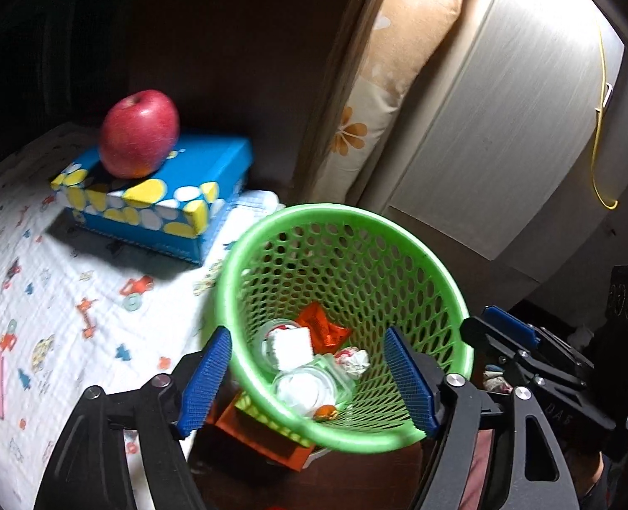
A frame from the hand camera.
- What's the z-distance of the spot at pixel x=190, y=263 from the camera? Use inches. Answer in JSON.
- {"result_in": 10.1}
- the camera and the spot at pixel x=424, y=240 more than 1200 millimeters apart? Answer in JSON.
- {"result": false}
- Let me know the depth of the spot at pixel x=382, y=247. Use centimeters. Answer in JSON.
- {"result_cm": 33.6}
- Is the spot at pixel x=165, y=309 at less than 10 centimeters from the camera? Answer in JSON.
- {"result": false}
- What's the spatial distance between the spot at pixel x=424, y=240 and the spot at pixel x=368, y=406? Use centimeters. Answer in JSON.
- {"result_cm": 46.9}
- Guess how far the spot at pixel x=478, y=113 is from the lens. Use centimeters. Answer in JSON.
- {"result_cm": 37.6}
